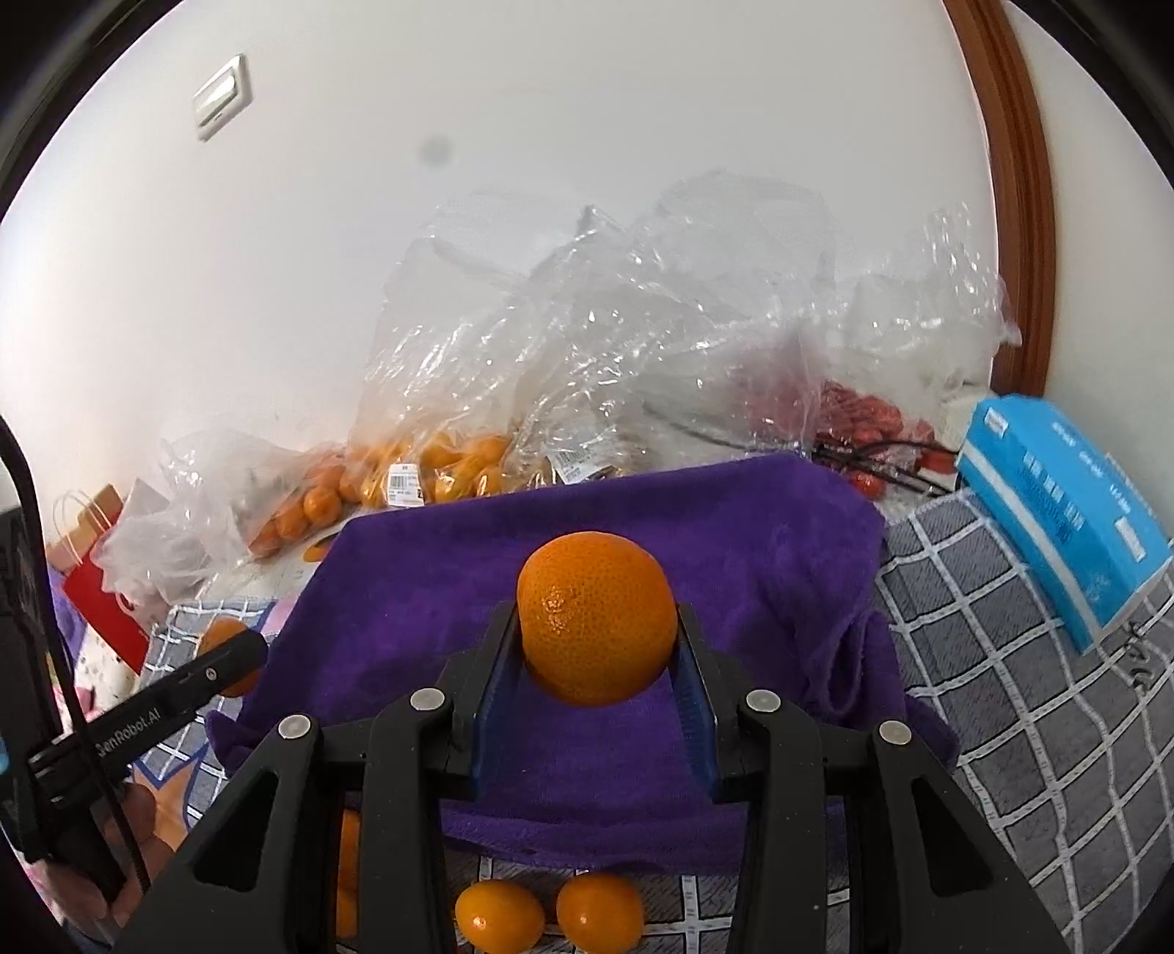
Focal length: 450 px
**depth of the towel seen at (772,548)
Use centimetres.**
22.7 centimeters

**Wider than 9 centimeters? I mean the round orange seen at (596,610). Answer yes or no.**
no

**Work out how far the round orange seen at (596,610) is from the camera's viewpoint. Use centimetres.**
9.8 centimeters

